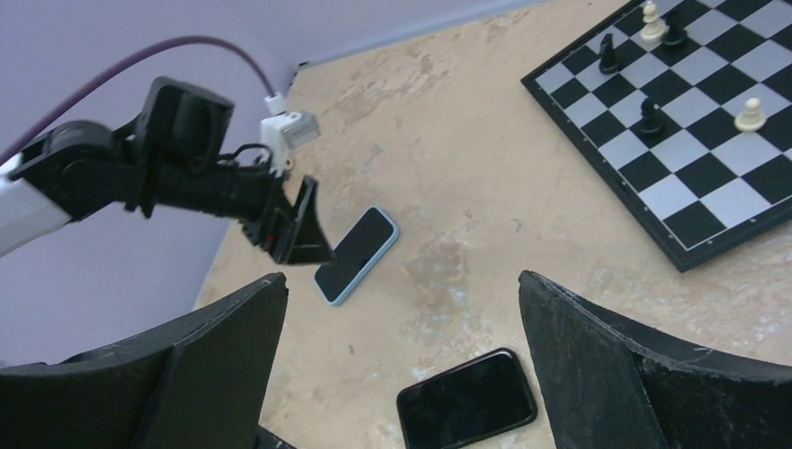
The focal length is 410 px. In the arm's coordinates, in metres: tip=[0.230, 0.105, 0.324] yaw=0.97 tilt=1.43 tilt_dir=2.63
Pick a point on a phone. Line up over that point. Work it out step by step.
Phone: at (471, 402)
Spot straight below the gripper: (590, 416)
Gap right in the picture ~ -0.110 m
Gap up in the picture ~ 0.023 m
Picture right, in the arm's axes = (cos(yaw), sin(yaw)) = (cos(0.97), sin(0.97)) = (0.565, 0.825)
Picture up, in the arm's axes = (-sin(yaw), cos(yaw)) = (-0.825, 0.565)
Move = gap right * picture right + gap up * picture up = -0.110 * (0.565, 0.825) + 0.023 * (-0.825, 0.565) = (-0.081, -0.078) m
Goal = tip + move = (0.230, 0.105) + (-0.081, -0.078) = (0.149, 0.027) m
Distance to move = sqrt((-0.081)**2 + (-0.078)**2) = 0.112 m
Lined up before the move (within 0.02 m)? 0.112 >= 0.02, so no
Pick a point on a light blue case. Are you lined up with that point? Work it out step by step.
Light blue case: at (397, 231)
Spot straight below the gripper: (590, 416)
Gap right in the picture ~ -0.192 m
Gap up in the picture ~ 0.256 m
Picture right, in the arm's axes = (cos(yaw), sin(yaw)) = (cos(0.97), sin(0.97)) = (0.565, 0.825)
Picture up, in the arm's axes = (-sin(yaw), cos(yaw)) = (-0.825, 0.565)
Move = gap right * picture right + gap up * picture up = -0.192 * (0.565, 0.825) + 0.256 * (-0.825, 0.565) = (-0.320, -0.014) m
Goal = tip + move = (0.230, 0.105) + (-0.320, -0.014) = (-0.090, 0.091) m
Distance to move = sqrt((-0.320)**2 + (-0.014)**2) = 0.320 m
Lined up (within 0.02 m)? 0.320 >= 0.02, so no
